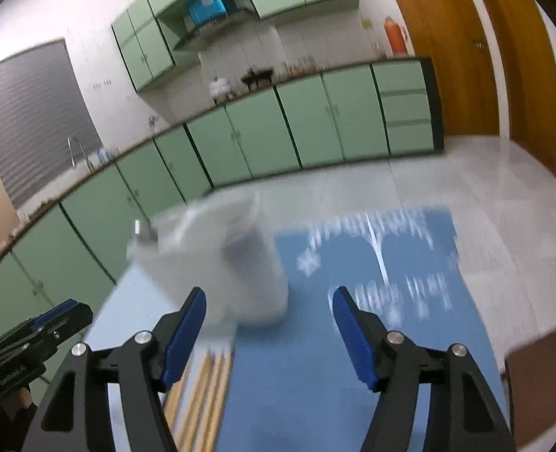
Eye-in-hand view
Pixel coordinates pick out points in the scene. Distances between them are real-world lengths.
Question: Tell me how far it is between pixel column 288, row 419 and pixel column 206, row 322.
Answer: 15.3 cm

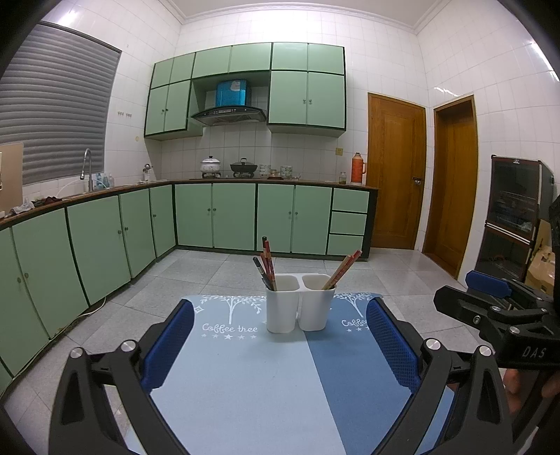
Question: Tell me how far it is between pixel column 310, row 393 and pixel column 164, row 277.
Answer: 169.8 cm

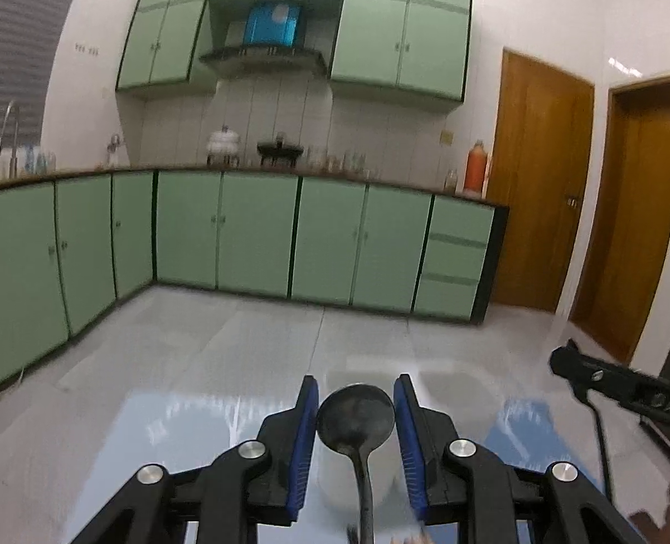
Question: Tell me how far it is between pixel column 607, row 144 and pixel column 160, row 155.
Answer: 353.8 cm

